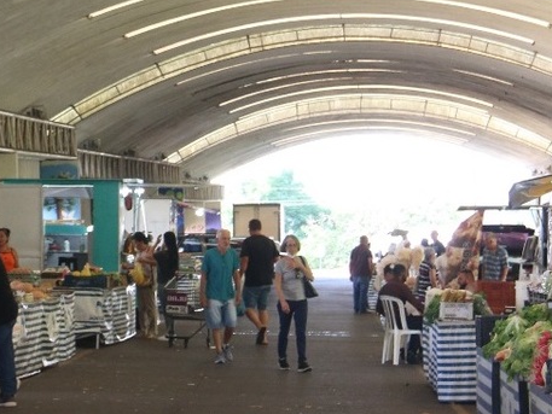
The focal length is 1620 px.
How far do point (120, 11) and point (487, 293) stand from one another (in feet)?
55.8

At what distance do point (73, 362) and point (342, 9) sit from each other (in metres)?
20.2

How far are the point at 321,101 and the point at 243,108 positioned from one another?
19.7 ft

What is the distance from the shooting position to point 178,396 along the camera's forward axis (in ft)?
53.6

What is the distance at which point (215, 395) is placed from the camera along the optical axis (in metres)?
16.5

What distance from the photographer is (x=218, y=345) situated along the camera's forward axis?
20.8m

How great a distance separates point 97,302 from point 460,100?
38724 millimetres

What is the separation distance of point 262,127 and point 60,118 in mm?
26131

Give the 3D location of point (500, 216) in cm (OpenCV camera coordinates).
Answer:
(942, 41, 6968)

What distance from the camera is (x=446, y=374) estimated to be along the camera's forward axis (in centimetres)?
1605

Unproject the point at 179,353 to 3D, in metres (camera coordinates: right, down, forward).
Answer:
(-1.35, 2.05, 22.68)

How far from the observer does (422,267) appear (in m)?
27.4

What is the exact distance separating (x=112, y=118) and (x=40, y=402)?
1337 inches

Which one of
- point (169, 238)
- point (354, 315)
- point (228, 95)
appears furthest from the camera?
point (228, 95)

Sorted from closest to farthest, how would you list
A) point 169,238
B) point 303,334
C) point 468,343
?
1. point 468,343
2. point 303,334
3. point 169,238

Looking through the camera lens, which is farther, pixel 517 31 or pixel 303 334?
pixel 517 31

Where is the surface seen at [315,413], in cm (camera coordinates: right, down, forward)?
(36, 190, 1493)

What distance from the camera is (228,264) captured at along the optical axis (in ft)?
68.6

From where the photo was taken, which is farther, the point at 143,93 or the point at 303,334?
the point at 143,93

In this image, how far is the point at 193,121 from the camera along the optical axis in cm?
5947

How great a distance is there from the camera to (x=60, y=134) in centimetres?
4377

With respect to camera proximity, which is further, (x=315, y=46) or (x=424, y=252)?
(x=315, y=46)

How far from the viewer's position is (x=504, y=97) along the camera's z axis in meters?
54.1
